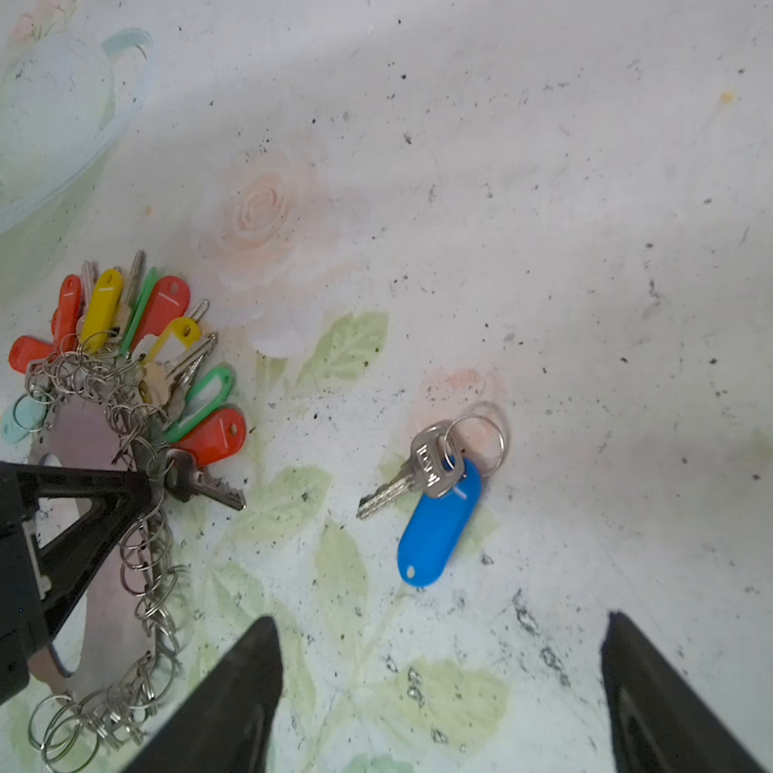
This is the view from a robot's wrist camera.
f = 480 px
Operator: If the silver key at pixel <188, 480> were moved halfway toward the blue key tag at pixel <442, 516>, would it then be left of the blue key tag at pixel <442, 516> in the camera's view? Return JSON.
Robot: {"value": "yes"}
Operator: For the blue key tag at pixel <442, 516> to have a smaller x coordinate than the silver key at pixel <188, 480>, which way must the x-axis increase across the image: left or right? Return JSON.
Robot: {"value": "left"}
